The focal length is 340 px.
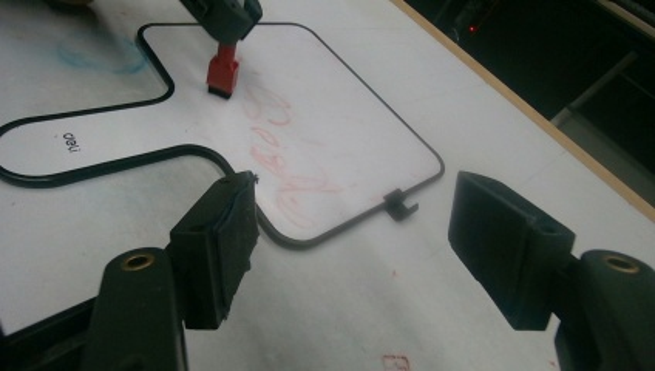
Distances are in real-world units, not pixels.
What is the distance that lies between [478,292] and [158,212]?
0.182 meters

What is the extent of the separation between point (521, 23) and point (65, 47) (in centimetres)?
183.5

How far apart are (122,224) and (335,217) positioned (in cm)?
10.5

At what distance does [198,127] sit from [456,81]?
1.011ft

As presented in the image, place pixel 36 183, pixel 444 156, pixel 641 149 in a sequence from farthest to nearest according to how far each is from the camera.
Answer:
pixel 641 149 > pixel 444 156 > pixel 36 183

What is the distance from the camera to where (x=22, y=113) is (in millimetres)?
166

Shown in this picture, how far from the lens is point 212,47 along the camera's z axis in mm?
252

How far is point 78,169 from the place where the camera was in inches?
6.06

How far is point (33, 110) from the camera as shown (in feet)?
0.554

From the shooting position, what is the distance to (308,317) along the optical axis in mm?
153

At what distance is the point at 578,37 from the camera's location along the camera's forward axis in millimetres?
1330

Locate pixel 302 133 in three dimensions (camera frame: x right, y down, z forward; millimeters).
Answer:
(-17, -35, 226)

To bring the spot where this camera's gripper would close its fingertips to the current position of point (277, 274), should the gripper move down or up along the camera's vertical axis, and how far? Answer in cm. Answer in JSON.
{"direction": "down", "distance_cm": 3.6}

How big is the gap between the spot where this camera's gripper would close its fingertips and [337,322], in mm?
73

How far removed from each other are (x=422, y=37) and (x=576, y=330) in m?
0.441

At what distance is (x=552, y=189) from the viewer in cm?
31.2

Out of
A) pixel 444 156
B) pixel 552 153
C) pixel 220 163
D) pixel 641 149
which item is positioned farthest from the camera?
pixel 641 149

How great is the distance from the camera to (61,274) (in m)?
0.128

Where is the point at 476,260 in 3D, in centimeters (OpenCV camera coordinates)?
(4.1, 2.1, 9.2)

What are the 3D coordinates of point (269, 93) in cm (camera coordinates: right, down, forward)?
(-4.1, -6.6, 24.1)

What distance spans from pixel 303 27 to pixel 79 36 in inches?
7.34

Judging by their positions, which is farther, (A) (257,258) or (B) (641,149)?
(B) (641,149)

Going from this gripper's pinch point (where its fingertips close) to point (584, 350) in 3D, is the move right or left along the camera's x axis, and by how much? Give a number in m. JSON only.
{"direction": "right", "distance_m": 0.037}

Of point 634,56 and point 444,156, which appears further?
point 634,56

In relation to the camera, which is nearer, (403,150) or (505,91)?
(403,150)

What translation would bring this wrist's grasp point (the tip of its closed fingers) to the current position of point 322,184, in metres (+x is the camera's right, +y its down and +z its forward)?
(-0.012, -0.007, 0.091)

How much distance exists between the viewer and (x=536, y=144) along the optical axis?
1.177 ft
